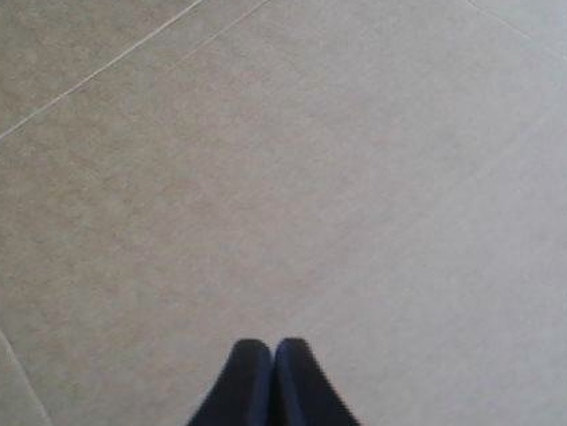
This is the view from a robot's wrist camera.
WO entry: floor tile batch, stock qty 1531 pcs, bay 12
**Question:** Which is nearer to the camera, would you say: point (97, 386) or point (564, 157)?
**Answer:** point (97, 386)

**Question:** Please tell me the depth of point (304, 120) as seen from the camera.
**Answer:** 0.349 metres

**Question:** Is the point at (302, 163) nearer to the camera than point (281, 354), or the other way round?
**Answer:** point (281, 354)

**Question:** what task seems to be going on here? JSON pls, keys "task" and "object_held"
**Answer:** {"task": "none clear, gripper is just pointed at a bare surface", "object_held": null}

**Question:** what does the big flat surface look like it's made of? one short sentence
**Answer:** It looks like stone or ceramic tile.

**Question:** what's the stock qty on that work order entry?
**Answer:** 1531 pcs

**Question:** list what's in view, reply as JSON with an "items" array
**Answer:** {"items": ["tiled surface", "thin pale seam lines", "dark gripper fingertips"]}

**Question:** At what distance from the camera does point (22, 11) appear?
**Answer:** 0.420 metres

